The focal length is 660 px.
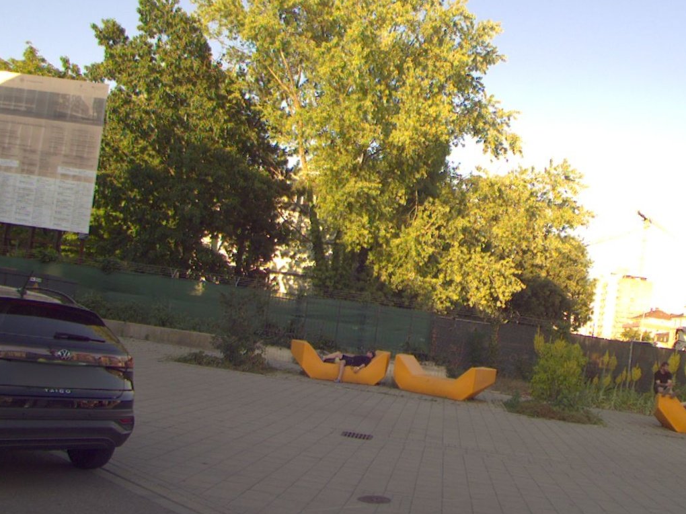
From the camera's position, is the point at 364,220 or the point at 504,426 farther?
the point at 364,220

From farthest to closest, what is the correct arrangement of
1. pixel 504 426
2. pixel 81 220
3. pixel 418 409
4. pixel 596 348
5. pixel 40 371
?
pixel 81 220 → pixel 596 348 → pixel 418 409 → pixel 504 426 → pixel 40 371

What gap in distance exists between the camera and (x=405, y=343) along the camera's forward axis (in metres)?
22.0

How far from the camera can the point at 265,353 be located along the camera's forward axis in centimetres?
2260

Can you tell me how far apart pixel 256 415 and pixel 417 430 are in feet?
9.49

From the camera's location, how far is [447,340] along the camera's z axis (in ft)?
80.0

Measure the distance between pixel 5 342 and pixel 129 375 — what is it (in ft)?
3.04

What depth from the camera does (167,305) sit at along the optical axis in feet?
84.5

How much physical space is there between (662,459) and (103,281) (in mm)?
21140

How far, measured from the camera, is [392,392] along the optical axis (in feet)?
55.5

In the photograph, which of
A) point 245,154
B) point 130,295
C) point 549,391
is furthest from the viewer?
point 245,154

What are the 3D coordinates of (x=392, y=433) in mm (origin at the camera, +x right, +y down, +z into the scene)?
(821, 2803, 10740)

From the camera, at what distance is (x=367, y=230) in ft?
110

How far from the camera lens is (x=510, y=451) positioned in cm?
1034

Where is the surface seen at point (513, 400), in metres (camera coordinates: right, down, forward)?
(4.52, 3.65, 16.98)

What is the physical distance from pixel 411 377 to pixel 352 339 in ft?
22.1

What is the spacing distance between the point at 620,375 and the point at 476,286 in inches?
654

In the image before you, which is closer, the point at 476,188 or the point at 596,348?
the point at 596,348

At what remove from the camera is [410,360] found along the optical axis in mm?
18748

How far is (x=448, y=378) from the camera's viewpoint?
18104 millimetres

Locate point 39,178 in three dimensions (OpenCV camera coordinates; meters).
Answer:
(-12.36, -3.01, 28.74)

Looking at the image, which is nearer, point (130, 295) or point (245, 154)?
point (130, 295)

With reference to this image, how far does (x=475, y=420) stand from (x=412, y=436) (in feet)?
11.4
